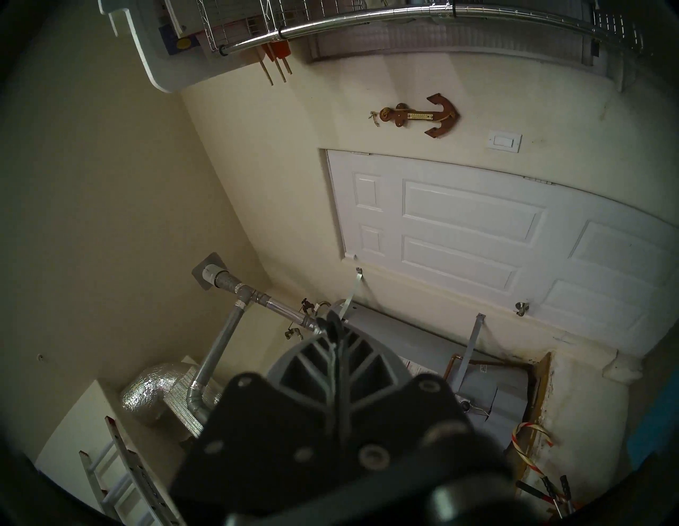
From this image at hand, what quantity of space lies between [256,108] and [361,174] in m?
0.707

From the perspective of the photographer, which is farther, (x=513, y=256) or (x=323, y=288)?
(x=323, y=288)

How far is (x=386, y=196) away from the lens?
1.352m

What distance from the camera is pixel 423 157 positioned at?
1.059 meters

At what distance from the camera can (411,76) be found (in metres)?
0.866

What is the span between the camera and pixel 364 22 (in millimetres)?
421

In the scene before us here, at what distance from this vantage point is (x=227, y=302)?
2567 millimetres

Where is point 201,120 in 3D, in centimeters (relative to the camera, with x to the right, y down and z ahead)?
(-97.6, -100.5, 170.2)

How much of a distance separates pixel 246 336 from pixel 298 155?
1890 mm

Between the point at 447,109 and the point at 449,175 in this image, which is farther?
the point at 449,175

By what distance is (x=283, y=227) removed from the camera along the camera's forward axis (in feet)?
6.739

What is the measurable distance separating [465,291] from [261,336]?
1.929 metres

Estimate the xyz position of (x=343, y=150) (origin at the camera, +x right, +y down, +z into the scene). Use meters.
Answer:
(0.027, -0.557, 1.287)

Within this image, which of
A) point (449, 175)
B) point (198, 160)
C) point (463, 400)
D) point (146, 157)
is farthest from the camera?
point (198, 160)

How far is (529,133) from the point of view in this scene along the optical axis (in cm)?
77.5

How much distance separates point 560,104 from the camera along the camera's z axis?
653 millimetres

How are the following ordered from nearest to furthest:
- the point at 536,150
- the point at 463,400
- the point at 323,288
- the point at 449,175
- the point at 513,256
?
the point at 536,150
the point at 449,175
the point at 513,256
the point at 463,400
the point at 323,288

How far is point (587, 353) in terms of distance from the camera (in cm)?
117.6

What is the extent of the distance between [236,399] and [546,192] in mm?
1200

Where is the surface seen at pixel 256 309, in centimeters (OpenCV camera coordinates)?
(-87.4, 53.1, 274.7)

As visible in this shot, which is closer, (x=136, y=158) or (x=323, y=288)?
(x=136, y=158)

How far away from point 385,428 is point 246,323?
2.826 meters

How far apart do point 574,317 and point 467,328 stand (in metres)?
0.633
